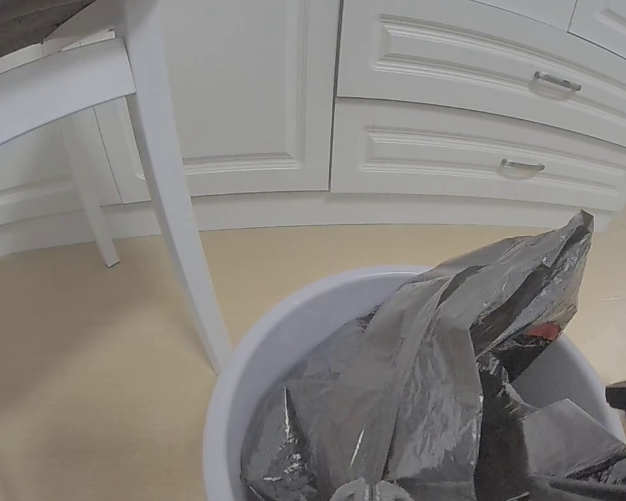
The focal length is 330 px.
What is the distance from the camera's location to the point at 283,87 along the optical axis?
528mm

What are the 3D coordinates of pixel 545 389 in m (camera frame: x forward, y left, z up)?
(0.178, -0.157, -0.091)

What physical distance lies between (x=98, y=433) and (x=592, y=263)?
3.340ft

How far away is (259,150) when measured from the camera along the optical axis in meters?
0.593

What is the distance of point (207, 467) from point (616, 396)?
0.684ft

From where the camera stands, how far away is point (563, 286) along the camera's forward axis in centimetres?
13.1

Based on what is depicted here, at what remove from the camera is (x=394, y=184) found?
0.647 metres

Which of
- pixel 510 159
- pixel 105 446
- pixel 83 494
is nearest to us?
pixel 83 494

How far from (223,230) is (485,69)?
0.575 meters

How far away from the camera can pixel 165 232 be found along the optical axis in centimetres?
28.4

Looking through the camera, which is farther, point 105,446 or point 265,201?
point 265,201

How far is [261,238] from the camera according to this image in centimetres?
67.4

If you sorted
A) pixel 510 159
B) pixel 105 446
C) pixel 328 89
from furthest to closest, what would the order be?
pixel 510 159 > pixel 328 89 > pixel 105 446

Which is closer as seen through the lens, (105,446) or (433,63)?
(105,446)

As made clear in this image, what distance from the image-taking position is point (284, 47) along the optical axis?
0.491 meters

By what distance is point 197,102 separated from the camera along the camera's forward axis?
0.532 metres

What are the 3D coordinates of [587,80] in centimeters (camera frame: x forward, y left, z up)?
(48.8, -50.3, 35.7)

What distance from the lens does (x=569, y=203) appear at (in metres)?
0.678

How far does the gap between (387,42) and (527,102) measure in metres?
0.282

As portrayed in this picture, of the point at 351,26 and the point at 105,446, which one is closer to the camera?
the point at 105,446

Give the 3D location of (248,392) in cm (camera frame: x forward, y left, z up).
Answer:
(16.8, 3.6, -7.4)

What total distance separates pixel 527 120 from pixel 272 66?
46.6 cm

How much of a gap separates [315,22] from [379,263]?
16.37 inches
